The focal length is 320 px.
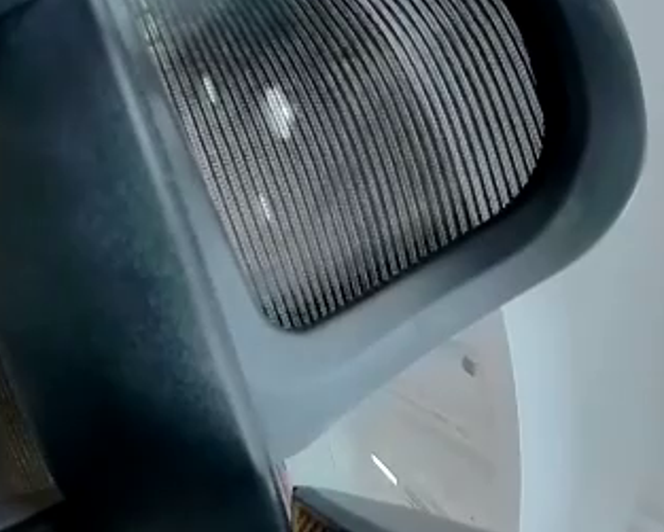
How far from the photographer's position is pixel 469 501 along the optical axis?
10.868 ft

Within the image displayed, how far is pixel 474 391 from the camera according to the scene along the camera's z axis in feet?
11.02

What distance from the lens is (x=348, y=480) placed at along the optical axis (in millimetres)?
4712

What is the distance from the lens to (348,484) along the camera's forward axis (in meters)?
4.68

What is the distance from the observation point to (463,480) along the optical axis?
11.279 feet
